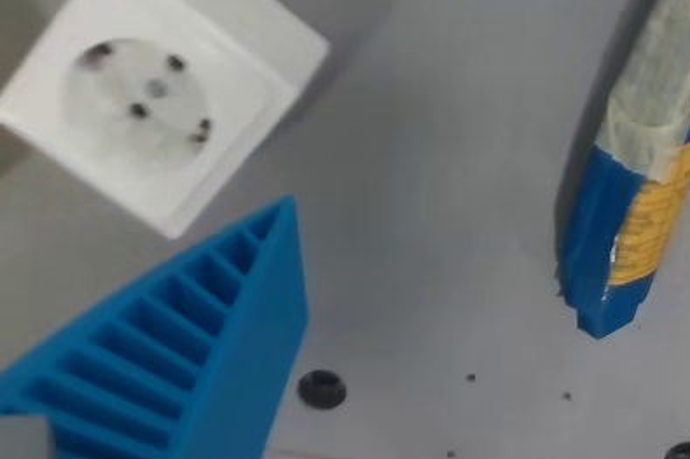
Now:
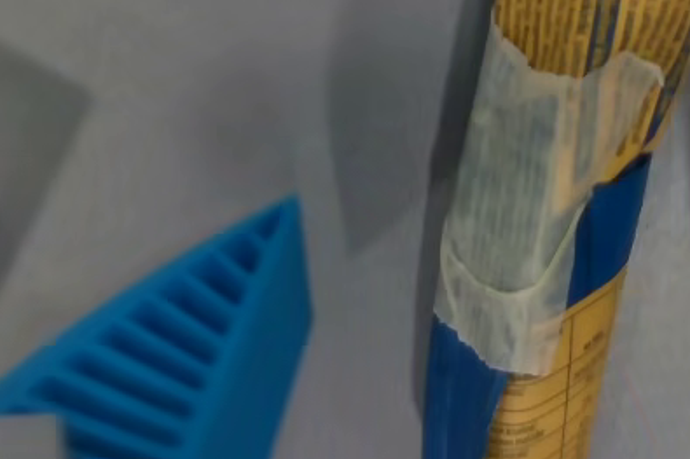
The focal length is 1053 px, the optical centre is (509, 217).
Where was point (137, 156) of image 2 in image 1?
[428, 25]
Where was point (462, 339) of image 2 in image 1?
[614, 158]
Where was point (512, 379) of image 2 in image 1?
[645, 182]
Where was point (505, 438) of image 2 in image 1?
[632, 221]
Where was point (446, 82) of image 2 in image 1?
[624, 7]
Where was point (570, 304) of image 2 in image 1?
[685, 142]
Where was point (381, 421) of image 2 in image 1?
[530, 224]
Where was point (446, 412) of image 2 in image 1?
[594, 205]
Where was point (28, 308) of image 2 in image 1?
[331, 114]
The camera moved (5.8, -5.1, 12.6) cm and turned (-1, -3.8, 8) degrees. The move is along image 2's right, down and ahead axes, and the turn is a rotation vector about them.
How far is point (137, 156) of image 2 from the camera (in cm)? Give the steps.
Match in image 1: (428, 25)
Lens distortion: small
Without the rotation = (428, 25) rotated by (1, 3.8, -8) degrees = (470, 15)
Parallax in x = 470 - 137 = 333 px
Pixels from centre = 470 - 509 = -39 px
Depth = (focal length * move right - pixels from centre * move ahead) / parallax = (1053 * 5.8 - (-39) * 12.6) / 333 = (6107.4 - (-491.4)) / 333 = 6598.8 / 333 = 19.8 cm
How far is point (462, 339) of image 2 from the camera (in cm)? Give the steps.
Match in image 1: (614, 158)
Lens distortion: small
Without the rotation = (614, 158) rotated by (1, 3.8, -8) degrees = (674, 120)
Parallax in y = 120 - 339 = -219 px
Pixels from centre = 120 - 217 = -97 px
Depth = (focal length * move down - pixels from centre * move ahead) / parallax = (1053 * (-5.1) - (-97) * 12.6) / (-219) = (-5370.3 - (-1222.2)) / (-219) = -4148.1 / (-219) = 18.9 cm
